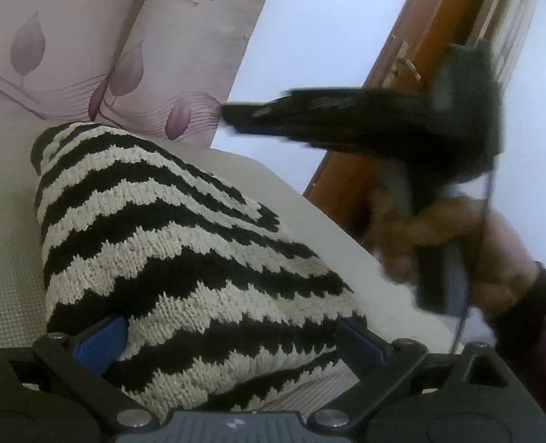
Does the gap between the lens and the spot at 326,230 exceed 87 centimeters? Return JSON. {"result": false}
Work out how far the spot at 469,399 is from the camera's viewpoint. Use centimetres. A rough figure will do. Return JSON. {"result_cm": 6}
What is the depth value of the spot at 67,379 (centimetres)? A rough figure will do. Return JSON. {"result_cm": 6}
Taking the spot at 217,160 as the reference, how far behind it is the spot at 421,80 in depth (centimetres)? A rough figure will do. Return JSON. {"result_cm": 44}
